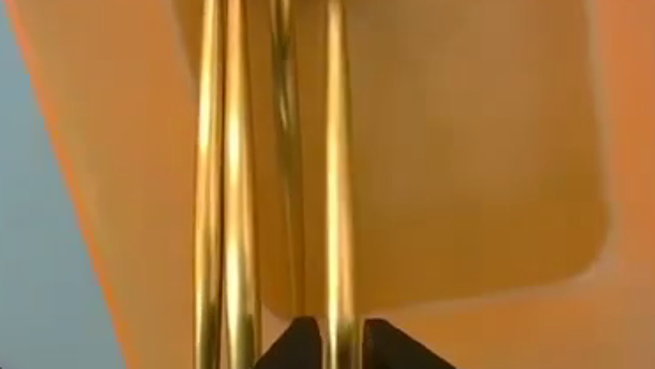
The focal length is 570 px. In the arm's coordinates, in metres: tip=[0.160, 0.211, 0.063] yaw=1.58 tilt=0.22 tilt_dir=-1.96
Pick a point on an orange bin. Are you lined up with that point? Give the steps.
Orange bin: at (576, 48)
Where the gripper would land: (366, 251)
Gap right in the image ≈ 0.052 m
Gap up in the image ≈ 0.057 m
Image right, in the arm's axes = (cos(yaw), sin(yaw)) = (cos(1.58), sin(1.58)) = (-0.009, 1.000)
Image up, in the arm's axes = (-sin(yaw), cos(yaw)) = (-1.000, -0.009)
Move = gap right × image right + gap up × image up = 0.052 × (-0.009, 1.000) + 0.057 × (-1.000, -0.009) = (-0.057, 0.051) m
New position = tip + move = (0.160, 0.211) + (-0.057, 0.051) = (0.103, 0.262) m
Length of the move = √((-0.057)² + 0.051²) = 0.076 m
Lined up (within 0.02 m)? 0.076 ≥ 0.02, so no
